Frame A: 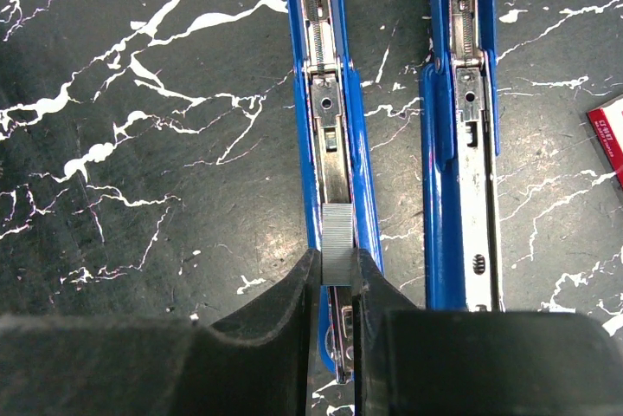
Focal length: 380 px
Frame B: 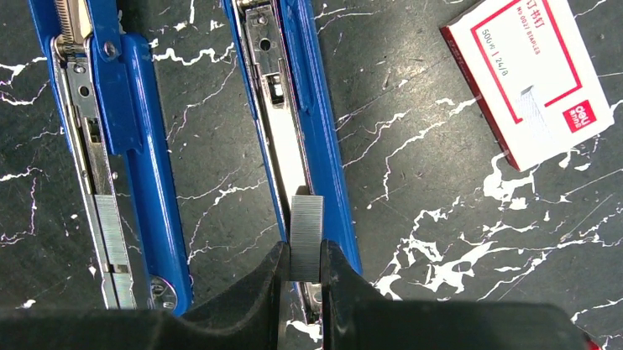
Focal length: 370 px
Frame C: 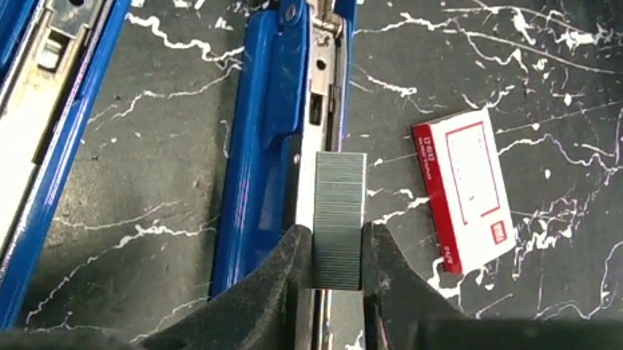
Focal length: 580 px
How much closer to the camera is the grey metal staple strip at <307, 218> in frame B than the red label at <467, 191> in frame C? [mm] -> 116 mm.
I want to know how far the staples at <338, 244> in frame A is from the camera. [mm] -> 149 mm.
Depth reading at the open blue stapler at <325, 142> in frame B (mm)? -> 158 mm.
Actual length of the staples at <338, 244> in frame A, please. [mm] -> 33 mm.
